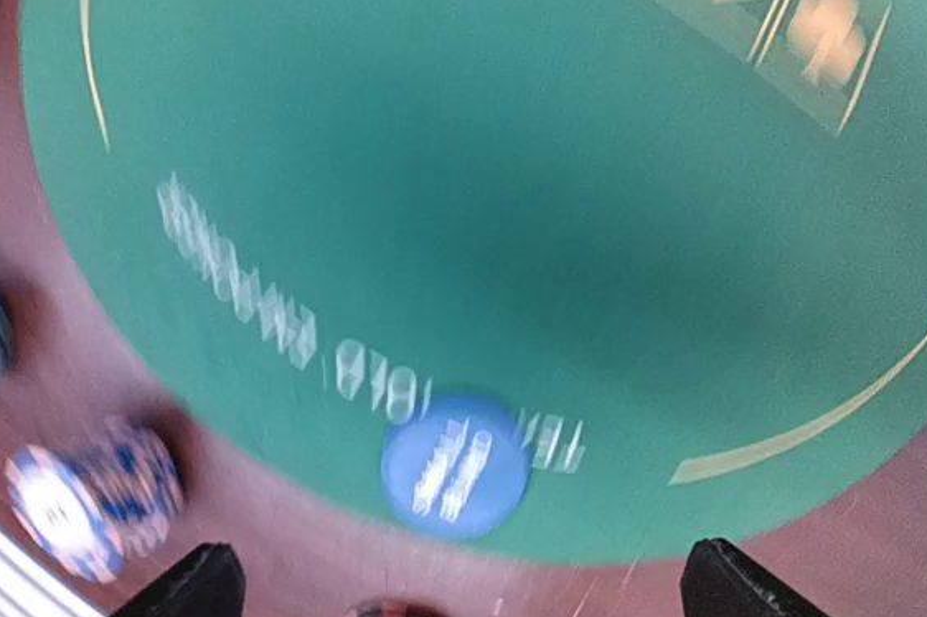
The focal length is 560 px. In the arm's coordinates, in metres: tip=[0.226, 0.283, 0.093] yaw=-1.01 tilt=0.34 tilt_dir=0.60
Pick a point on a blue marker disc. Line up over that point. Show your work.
Blue marker disc: pixel (456, 466)
Going straight down, the gripper lands at: (466, 444)
Gap right in the image ~ -0.003 m
Gap up in the image ~ -0.007 m
Image right, in the arm's axes = (cos(yaw), sin(yaw)) = (cos(-1.01), sin(-1.01)) = (0.532, -0.847)
Image up, in the arm's axes = (-sin(yaw), cos(yaw)) = (0.847, 0.532)
Move = gap right * image right + gap up * image up = -0.003 * (0.532, -0.847) + (-0.007) * (0.847, 0.532) = (-0.008, -0.001) m
New position = tip + move = (0.226, 0.283) + (-0.008, -0.001) = (0.218, 0.282) m
Length of the move = sqrt((-0.008)**2 + (-0.001)**2) = 0.008 m
Already lined up (within 0.02 m)? 0.008 < 0.02, so yes
